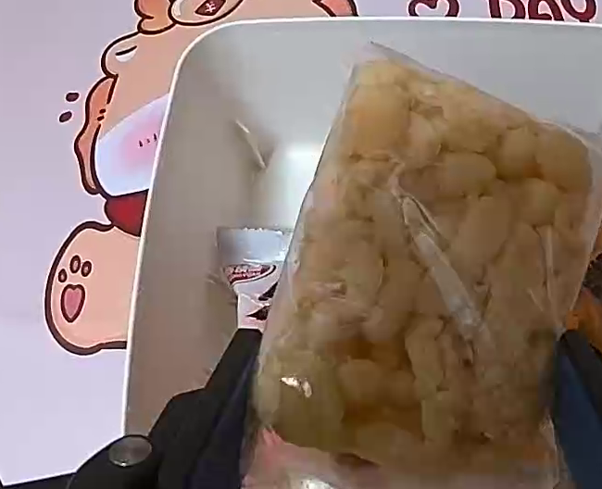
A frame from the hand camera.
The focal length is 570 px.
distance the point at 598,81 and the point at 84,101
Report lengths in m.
0.274 m

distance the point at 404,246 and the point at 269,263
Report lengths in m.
0.123 m

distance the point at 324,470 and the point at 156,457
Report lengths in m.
0.043 m

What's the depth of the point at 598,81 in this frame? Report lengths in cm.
20.4 cm

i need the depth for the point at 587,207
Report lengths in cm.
10.8 cm

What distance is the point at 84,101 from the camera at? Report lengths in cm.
31.3 cm

